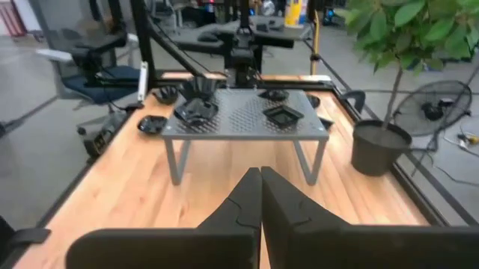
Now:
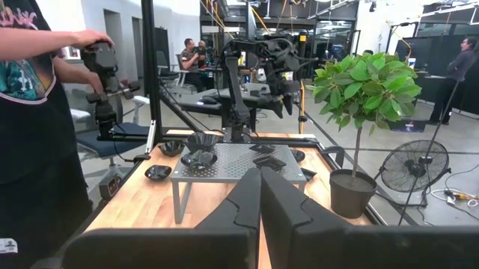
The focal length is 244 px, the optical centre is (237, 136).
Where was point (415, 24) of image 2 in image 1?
out of view
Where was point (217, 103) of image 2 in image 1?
[218, 41]
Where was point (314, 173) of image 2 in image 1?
[332, 123]
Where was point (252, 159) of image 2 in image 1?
[261, 109]
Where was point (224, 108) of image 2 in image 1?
[225, 47]
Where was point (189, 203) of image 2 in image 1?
[188, 162]
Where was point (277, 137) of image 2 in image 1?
[288, 80]
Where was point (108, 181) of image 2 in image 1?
[94, 137]
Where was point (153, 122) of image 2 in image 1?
[145, 64]
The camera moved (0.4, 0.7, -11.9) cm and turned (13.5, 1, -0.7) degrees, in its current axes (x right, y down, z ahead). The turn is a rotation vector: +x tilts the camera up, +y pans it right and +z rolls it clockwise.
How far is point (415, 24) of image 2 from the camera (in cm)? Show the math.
Same point in image 1: out of view, so can't triangulate
Estimated depth: about 443.2 cm
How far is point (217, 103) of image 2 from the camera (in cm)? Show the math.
Same point in image 1: (218, 41)
Lens distortion: small
Corrected for the turn = (218, 41) rotated by (-13.5, -1, 0.7) degrees = (216, 102)
Shift in x = 216 - 217 = -1 px, too small to triangulate
Estimated depth: about 154.8 cm
